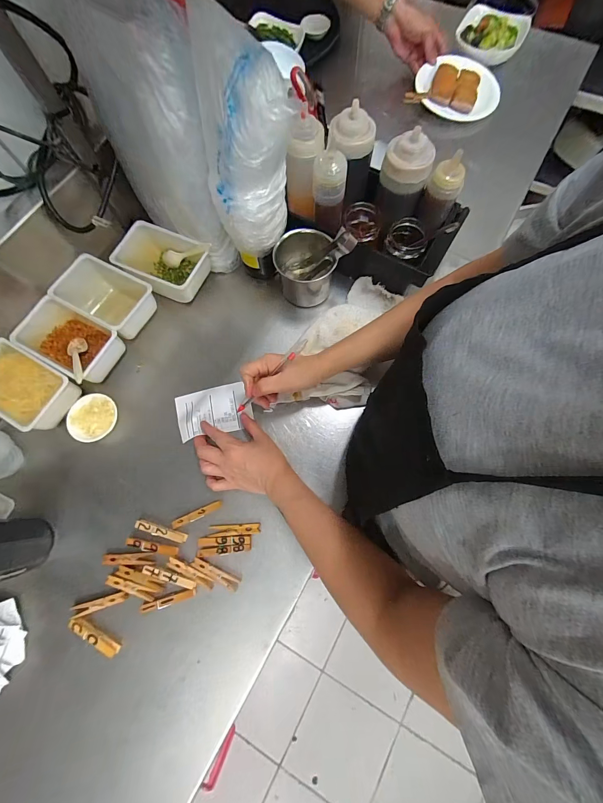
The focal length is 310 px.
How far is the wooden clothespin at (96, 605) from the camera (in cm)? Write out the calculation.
Endpoints: (71, 615), (128, 594)
Actual size ~ 8.2 cm
Apparent size = sqrt((128 - 71)**2 + (615 - 594)**2) = 61 px
Distance = focal length * actual size / apparent size = 310 * 8.2 / 61 = 41.7 cm
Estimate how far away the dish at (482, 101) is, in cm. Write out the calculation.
Endpoints: (414, 88), (500, 88)
Actual size ~ 19.4 cm
Apparent size = 500 - 414 = 86 px
Distance = focal length * actual size / apparent size = 310 * 19.4 / 86 = 69.9 cm
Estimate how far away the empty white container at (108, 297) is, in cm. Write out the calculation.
Endpoints: (66, 269), (150, 319)
Actual size ~ 15.8 cm
Apparent size = sqrt((150 - 66)**2 + (319 - 269)**2) = 98 px
Distance = focal length * actual size / apparent size = 310 * 15.8 / 98 = 50.0 cm
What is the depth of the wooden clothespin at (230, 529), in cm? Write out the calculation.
Endpoints: (209, 531), (260, 528)
Actual size ~ 7.3 cm
Apparent size = sqrt((260 - 209)**2 + (531 - 528)**2) = 51 px
Distance = focal length * actual size / apparent size = 310 * 7.3 / 51 = 44.4 cm
